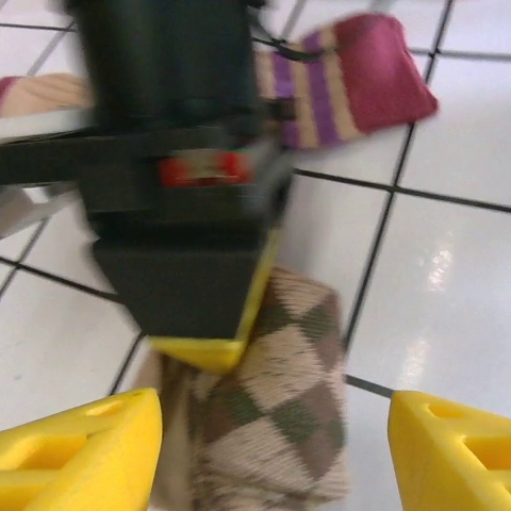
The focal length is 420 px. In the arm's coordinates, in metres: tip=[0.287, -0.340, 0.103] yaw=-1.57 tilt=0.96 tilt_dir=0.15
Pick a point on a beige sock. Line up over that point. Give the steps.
Beige sock: pixel (355, 89)
Spot straight below the gripper: (306, 433)
Offset right in the image ≈ 0.032 m
Offset up in the image ≈ 0.178 m
Image right, in the arm's axes = (cos(yaw), sin(yaw)) = (cos(-1.57), sin(-1.57)) = (0.001, -1.000)
Image up, in the arm's axes = (-sin(yaw), cos(yaw)) = (1.000, 0.001)
Move = offset right × image right + offset up × image up = 0.032 × (0.001, -1.000) + 0.178 × (1.000, 0.001) = (0.178, -0.032) m
Target = tip + move = (0.287, -0.340) + (0.178, -0.032) = (0.465, -0.372) m
Length of the move = √(0.178² + (-0.032)²) = 0.181 m
Lined up before the move (within 0.02 m)? 0.181 ≥ 0.02, so no
